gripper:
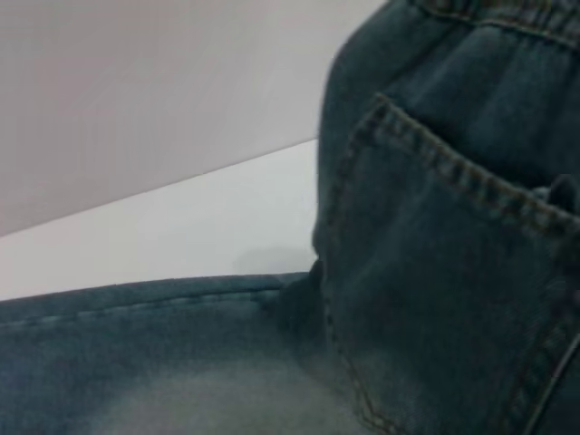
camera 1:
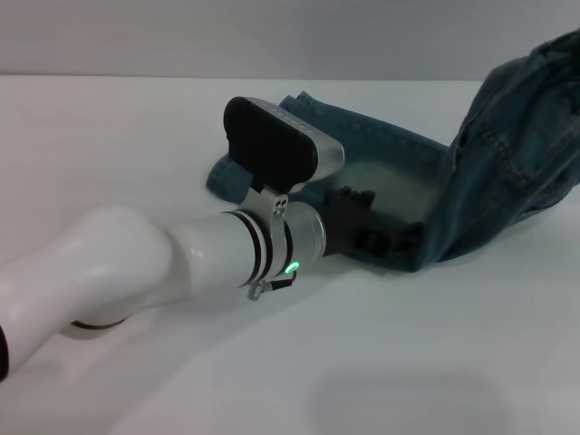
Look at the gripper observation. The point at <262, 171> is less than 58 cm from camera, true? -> Yes.
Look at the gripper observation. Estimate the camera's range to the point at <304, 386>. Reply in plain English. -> 26.5 cm.
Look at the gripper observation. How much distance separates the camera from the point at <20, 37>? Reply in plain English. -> 28.9 cm.
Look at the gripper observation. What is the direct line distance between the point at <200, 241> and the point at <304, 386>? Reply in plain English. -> My estimate is 13.3 cm.
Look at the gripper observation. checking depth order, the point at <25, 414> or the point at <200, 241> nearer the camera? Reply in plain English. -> The point at <25, 414> is the nearer one.
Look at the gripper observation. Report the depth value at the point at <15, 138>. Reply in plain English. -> About 31.5 cm from the camera.
